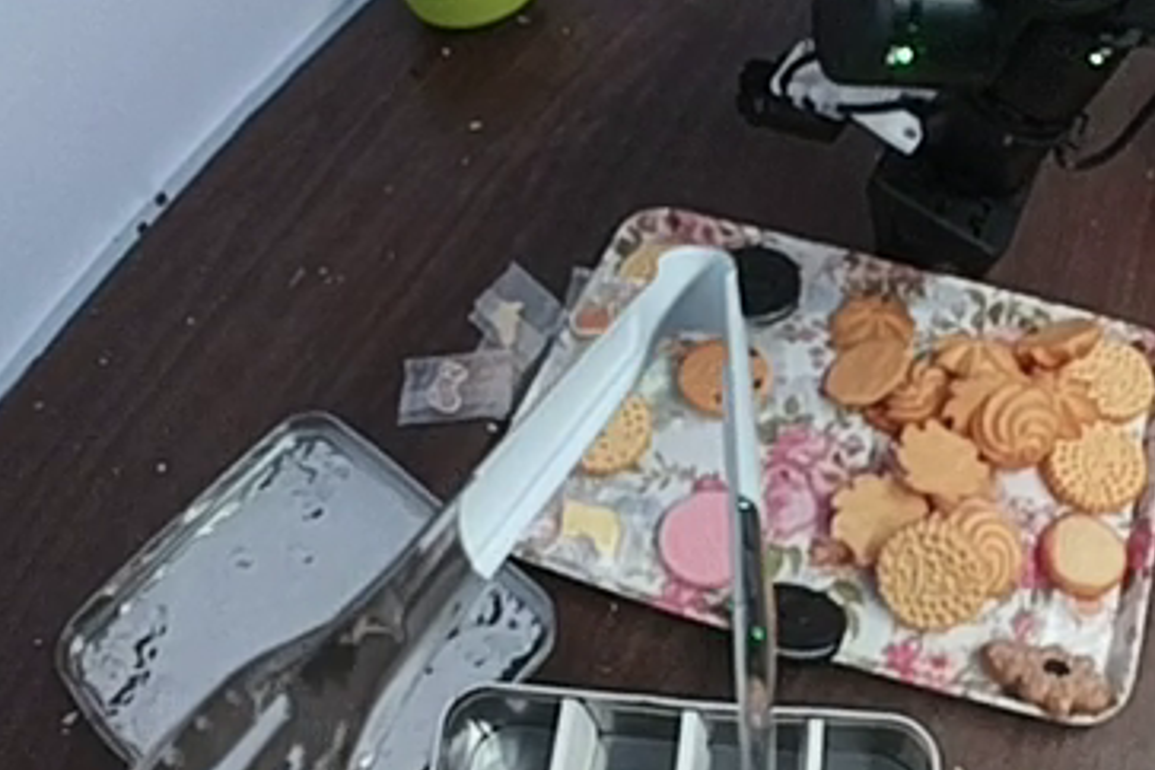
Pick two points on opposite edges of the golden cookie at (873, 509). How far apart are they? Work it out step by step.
Actual size ≈ 3.7 cm
Endpoints: (840, 540), (901, 484)
Size in pixels = √((901 - 840)² + (540 - 484)²) = 83 px
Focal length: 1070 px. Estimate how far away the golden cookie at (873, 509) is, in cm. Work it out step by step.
Distance from the camera = focal length · actual size / size in pixels = 1070 · 3.7 / 83 = 47.7 cm
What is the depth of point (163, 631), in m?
0.439
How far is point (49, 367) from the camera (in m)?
0.533
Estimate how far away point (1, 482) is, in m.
0.488
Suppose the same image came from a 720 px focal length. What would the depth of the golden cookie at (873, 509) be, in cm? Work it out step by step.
Distance from the camera = focal length · actual size / size in pixels = 720 · 3.7 / 83 = 32.1 cm
